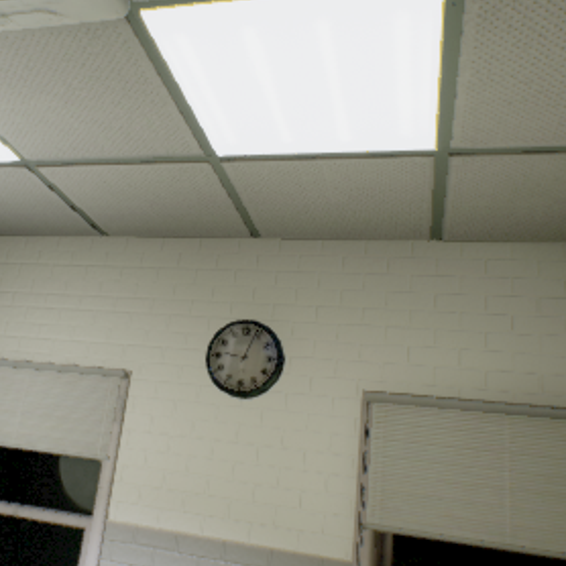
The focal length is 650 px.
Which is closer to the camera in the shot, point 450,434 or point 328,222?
point 450,434

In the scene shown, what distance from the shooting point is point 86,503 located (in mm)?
3774

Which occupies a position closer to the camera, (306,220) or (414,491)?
(414,491)

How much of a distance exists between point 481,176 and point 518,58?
815mm

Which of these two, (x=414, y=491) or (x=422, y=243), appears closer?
(x=414, y=491)

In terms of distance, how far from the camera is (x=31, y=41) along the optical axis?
2254 millimetres

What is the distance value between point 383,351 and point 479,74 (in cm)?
169

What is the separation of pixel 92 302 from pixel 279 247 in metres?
1.23

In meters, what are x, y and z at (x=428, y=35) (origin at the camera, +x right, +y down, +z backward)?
(0.45, -0.79, -2.13)

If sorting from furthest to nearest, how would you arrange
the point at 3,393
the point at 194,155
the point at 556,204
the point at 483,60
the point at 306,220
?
1. the point at 3,393
2. the point at 306,220
3. the point at 556,204
4. the point at 194,155
5. the point at 483,60

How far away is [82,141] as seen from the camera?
115 inches

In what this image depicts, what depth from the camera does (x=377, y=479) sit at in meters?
3.34

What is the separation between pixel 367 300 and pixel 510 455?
3.39ft

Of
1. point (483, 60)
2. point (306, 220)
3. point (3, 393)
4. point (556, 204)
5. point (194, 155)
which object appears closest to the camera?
point (483, 60)

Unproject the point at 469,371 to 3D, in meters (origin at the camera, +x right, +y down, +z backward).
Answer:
(0.92, 0.45, -3.49)

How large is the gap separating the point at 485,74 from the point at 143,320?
7.89 ft

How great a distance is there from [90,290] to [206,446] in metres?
1.25

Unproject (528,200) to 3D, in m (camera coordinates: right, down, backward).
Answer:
(1.10, -0.38, -3.16)

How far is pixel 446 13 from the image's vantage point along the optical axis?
6.71 ft

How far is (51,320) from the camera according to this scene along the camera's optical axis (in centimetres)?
401

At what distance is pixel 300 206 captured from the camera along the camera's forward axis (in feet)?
11.2

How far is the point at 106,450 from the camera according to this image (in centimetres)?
361

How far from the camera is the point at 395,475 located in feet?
10.9
